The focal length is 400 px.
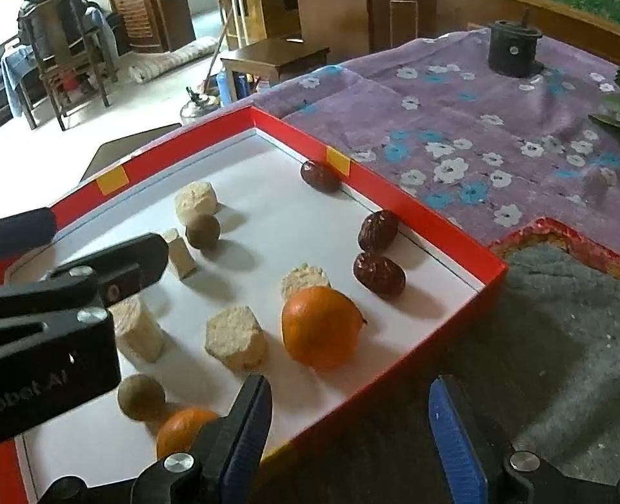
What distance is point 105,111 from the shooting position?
8.139 ft

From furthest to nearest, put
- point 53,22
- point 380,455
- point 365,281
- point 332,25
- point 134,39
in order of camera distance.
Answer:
point 134,39, point 53,22, point 332,25, point 365,281, point 380,455

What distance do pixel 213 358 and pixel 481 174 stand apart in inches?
8.46

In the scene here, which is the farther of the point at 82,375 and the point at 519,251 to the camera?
the point at 519,251

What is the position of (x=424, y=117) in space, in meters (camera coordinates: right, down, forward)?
(0.101, -0.124, 0.338)

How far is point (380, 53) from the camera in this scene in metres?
0.440

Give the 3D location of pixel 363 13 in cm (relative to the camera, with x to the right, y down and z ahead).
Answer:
(17.8, -89.8, 128.8)

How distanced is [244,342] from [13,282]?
0.228 meters

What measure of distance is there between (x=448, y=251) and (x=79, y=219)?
0.908 feet

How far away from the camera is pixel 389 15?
1.274 m

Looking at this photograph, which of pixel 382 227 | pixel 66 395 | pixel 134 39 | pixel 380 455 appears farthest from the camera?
pixel 134 39

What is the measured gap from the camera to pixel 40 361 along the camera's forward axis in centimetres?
6.9

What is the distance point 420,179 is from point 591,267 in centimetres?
13.4

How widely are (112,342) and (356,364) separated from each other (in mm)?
117

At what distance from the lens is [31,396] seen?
0.221ft

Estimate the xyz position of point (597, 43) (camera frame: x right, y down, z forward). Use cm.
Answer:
(82.0, -64.5, 82.6)

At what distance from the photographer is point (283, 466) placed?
0.440 ft

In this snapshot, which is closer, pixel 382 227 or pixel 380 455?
pixel 380 455

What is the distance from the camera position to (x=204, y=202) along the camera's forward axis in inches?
9.90

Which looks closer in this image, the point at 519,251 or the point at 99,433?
the point at 99,433

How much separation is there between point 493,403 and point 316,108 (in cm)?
30.7

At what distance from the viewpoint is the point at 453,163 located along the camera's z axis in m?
0.276

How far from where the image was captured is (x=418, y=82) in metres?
0.392
